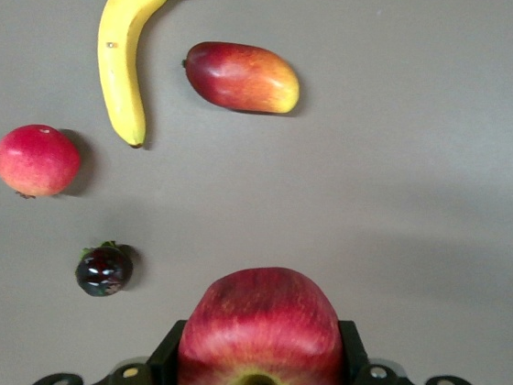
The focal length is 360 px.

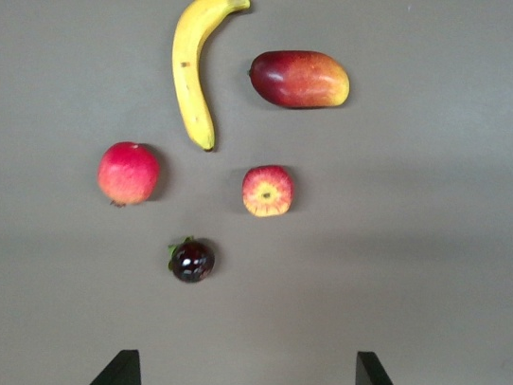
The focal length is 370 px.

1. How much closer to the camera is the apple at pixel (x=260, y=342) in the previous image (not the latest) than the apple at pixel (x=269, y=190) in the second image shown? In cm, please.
32.8 centimeters
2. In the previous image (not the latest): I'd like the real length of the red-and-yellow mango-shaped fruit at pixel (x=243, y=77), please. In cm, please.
11.8 centimeters
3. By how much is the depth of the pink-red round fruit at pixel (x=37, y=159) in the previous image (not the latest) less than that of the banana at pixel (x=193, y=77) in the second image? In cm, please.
7.8 centimeters
